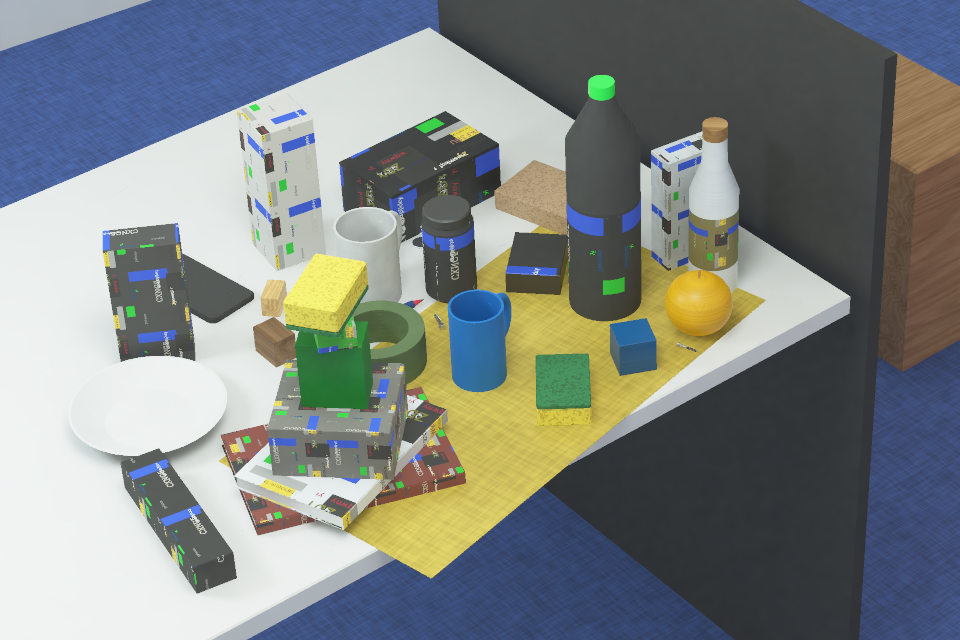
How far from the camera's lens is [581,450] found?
2828 mm

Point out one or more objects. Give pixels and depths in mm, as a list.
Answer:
- box (339, 430): 2715 mm

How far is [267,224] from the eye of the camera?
310.2 cm

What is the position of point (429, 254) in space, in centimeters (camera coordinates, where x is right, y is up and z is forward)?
(-6.1, 7.9, 302.2)

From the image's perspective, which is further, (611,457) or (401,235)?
(611,457)

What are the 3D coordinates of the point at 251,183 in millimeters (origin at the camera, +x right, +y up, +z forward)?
(-283, 169, 3104)

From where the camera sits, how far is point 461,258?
3.02m

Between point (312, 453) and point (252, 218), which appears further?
point (252, 218)

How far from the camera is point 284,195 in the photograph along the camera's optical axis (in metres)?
3.08

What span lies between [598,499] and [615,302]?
0.86 meters

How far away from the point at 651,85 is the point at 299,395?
2.454ft

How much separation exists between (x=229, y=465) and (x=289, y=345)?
20.1cm

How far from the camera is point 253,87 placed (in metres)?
4.93

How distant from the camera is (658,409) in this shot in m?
2.91

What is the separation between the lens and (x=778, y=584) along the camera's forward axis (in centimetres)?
348.7

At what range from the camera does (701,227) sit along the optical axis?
9.813ft

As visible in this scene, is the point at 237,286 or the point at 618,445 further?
the point at 618,445

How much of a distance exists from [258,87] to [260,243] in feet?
5.99
